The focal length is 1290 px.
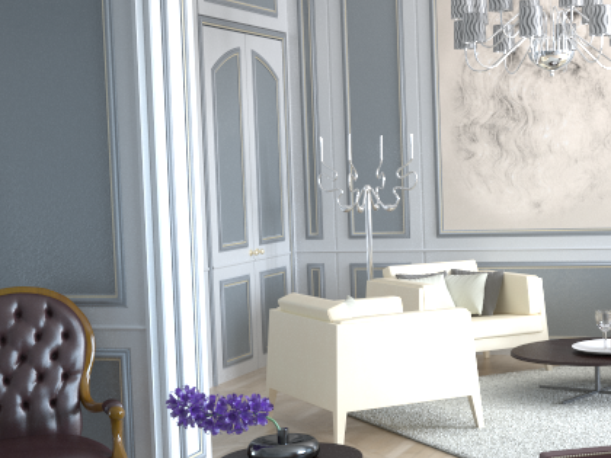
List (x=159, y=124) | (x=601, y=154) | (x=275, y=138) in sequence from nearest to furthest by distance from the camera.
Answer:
(x=159, y=124)
(x=601, y=154)
(x=275, y=138)

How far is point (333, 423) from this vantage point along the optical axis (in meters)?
5.53

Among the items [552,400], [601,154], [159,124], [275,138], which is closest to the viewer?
[159,124]

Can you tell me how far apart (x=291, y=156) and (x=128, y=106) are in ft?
12.3

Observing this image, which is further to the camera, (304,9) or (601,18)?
(304,9)

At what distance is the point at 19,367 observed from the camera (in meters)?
4.58

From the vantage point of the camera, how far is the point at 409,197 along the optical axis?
26.6 ft

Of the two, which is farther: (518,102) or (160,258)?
(518,102)

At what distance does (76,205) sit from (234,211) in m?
2.86

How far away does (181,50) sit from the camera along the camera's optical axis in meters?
4.84

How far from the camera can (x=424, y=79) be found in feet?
26.4

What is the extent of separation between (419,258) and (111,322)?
364 cm

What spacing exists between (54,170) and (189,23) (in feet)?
2.41

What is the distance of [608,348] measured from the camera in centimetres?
641

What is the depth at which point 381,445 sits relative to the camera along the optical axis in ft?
18.3

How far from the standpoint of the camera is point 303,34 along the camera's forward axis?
8313 mm

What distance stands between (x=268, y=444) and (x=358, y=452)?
0.27m

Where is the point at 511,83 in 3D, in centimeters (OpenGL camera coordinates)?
(126, 89, -783)

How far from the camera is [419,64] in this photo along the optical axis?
8036 mm

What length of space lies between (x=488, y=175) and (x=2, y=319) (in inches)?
158

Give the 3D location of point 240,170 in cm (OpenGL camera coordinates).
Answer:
(-37, 34, -770)

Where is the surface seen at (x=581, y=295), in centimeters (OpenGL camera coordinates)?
(168, -41, -774)

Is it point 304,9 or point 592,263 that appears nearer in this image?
point 592,263
